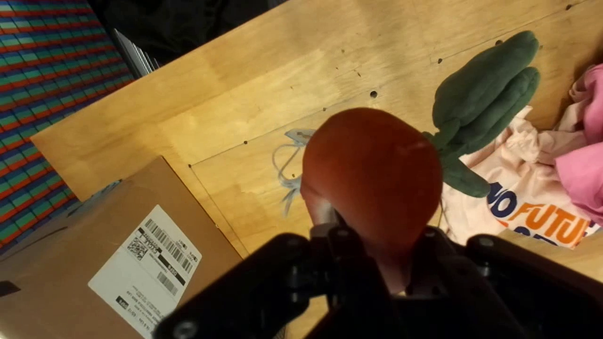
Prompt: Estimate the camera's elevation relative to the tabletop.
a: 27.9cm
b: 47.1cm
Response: b

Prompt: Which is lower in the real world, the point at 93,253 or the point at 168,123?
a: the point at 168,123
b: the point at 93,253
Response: a

